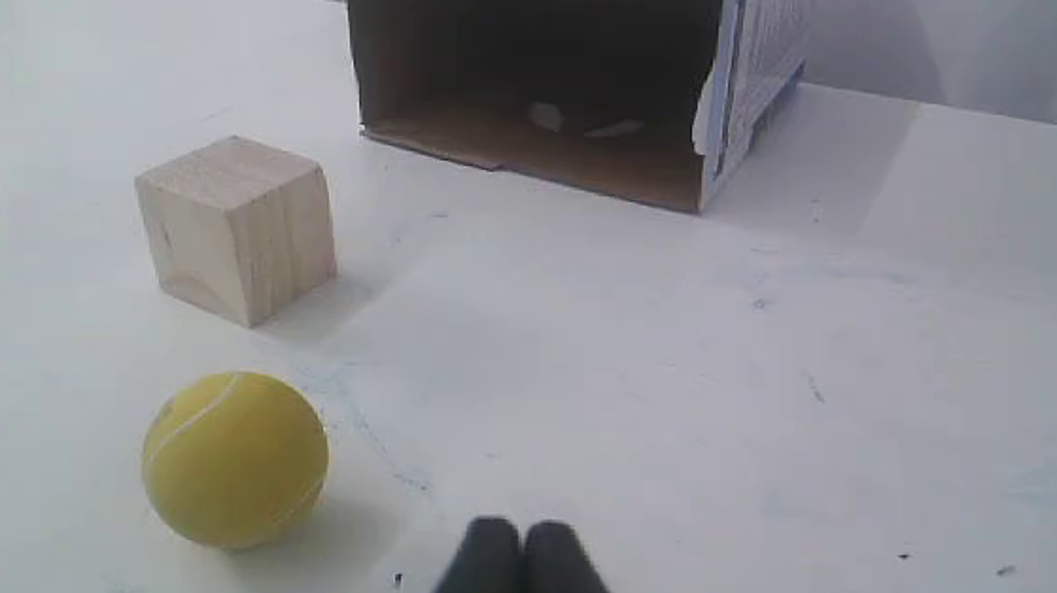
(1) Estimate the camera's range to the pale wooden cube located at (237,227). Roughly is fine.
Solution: Roughly 42 centimeters.
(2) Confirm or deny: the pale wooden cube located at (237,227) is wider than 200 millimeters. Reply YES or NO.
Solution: NO
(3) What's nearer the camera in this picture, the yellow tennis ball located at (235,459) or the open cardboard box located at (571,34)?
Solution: The yellow tennis ball is closer.
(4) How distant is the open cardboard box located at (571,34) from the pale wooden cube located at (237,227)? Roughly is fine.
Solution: 40 centimeters
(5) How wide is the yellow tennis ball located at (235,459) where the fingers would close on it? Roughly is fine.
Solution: Around 6 centimeters across.
